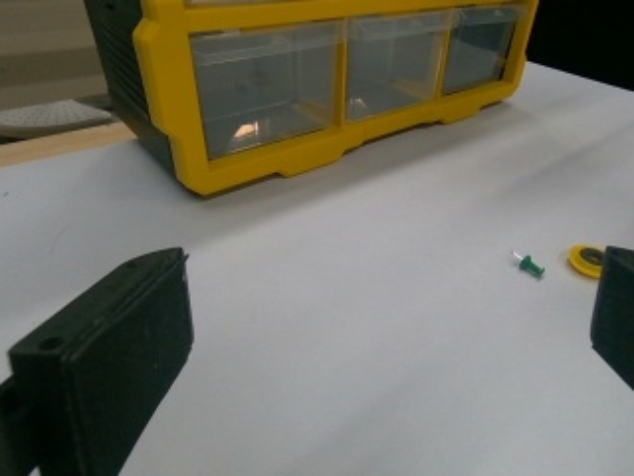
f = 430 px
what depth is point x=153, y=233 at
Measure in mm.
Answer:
278 mm.
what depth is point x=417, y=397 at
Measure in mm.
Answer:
184 mm.
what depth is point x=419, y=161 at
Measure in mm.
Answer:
362 mm.
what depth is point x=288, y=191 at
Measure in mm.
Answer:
320 mm.
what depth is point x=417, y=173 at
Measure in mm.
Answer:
345 mm.
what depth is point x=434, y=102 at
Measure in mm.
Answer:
408 mm.
